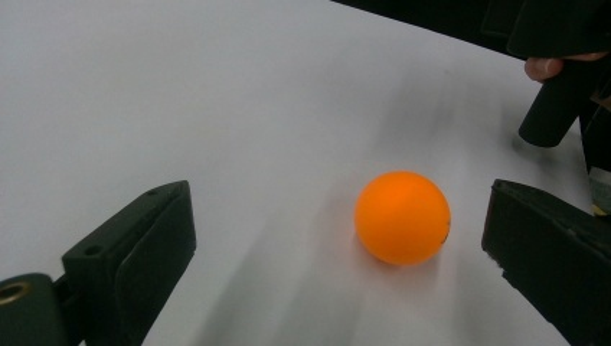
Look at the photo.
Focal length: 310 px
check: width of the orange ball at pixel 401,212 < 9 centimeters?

yes

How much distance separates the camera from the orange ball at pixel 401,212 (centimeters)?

12.3

